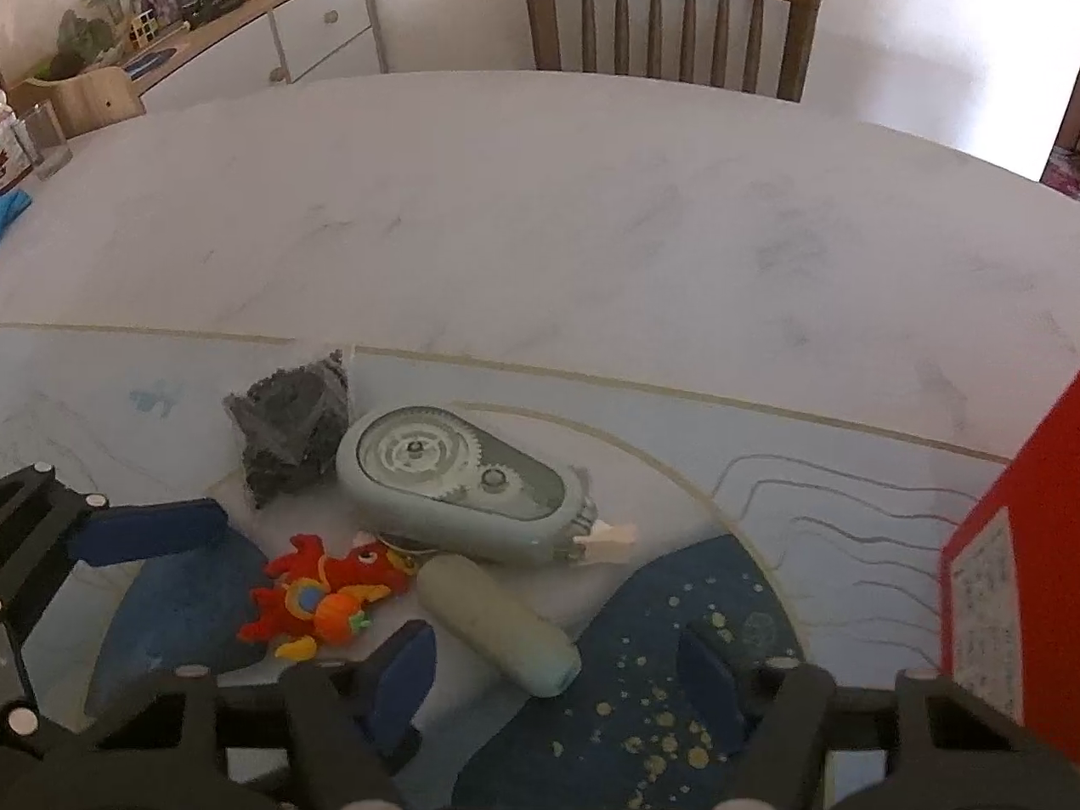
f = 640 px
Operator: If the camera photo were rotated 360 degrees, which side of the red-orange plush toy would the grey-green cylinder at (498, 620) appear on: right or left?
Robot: Right
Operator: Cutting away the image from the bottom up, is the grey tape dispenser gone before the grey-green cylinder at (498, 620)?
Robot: No
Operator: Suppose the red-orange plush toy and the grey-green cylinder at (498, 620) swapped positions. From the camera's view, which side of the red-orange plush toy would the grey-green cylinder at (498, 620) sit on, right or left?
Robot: Left
